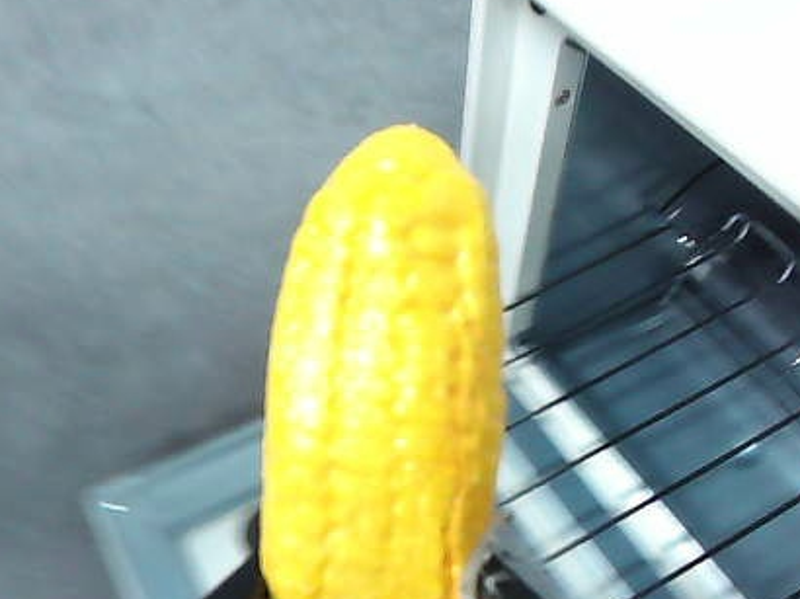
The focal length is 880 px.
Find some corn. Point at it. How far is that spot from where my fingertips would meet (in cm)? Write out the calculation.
Where the fingertips would meet: at (373, 574), depth ≈ 13.4 cm
Corn: at (383, 412), depth ≈ 11.0 cm
Forward = object depth - fingertip depth = 11.0 - 13.4 = -2.4 cm
Right of the fingertips ≈ 0.1 cm
Down from the fingertips ≈ -2.5 cm
Straight-line distance = √(forward² + right² + down²) = √((-2.4)² + 0.1² + (-2.5)²) = 3.5 cm
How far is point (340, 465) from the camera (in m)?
0.111
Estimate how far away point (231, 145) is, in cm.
50.9
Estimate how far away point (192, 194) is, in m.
0.483
